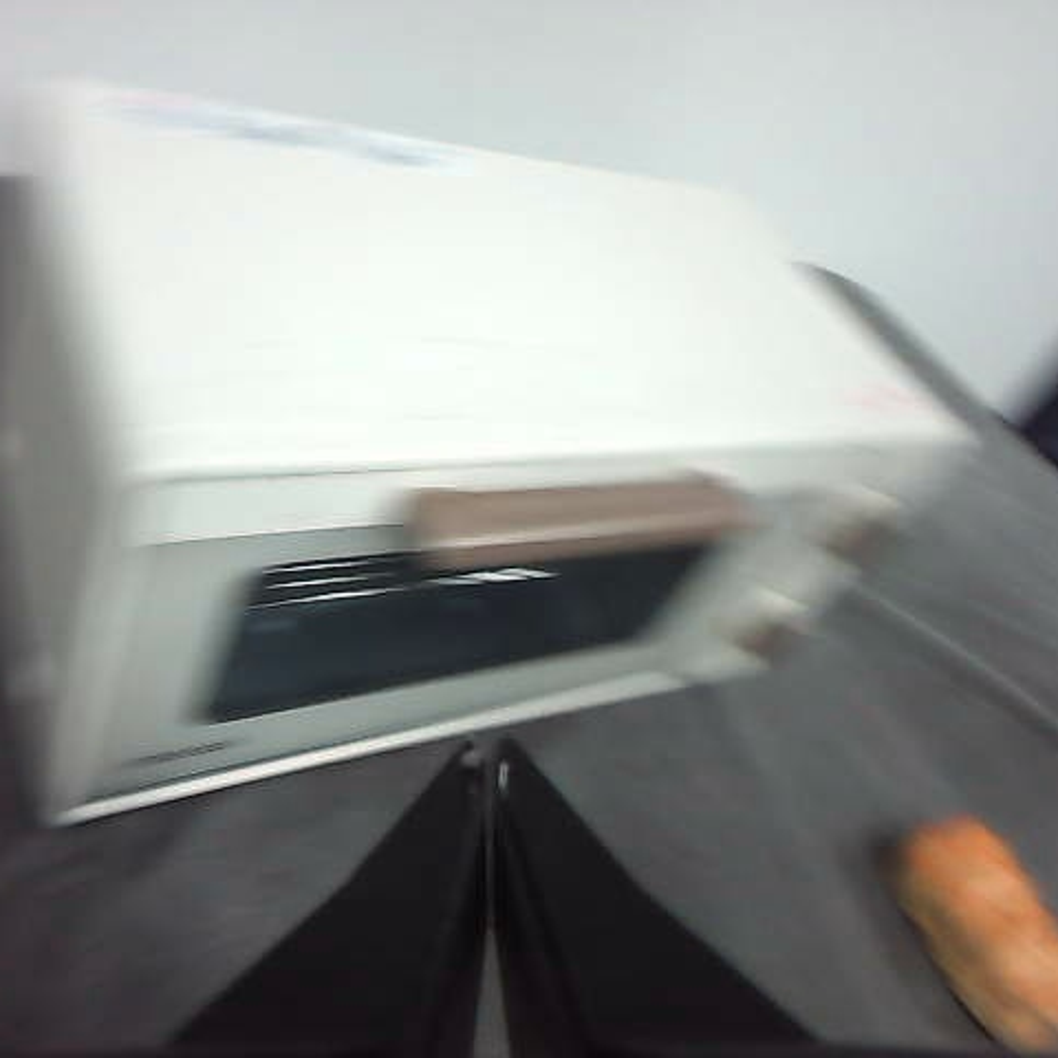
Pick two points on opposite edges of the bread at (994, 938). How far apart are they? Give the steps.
True span ≈ 6.4 cm
Endpoints: (942, 976), (1046, 903)
Span in the image = √((1046 - 942)² + (976 - 903)²) = 127 px
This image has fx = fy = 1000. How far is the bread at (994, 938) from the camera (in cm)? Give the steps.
Depth = focal length · true span / span in the image = 1000 · 6.4 / 127 = 50.4 cm
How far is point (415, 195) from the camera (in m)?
0.416
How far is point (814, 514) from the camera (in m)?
0.449
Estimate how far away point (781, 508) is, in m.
0.431
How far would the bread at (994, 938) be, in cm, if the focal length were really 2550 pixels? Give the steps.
Depth = focal length · true span / span in the image = 2550 · 6.4 / 127 = 128.5 cm
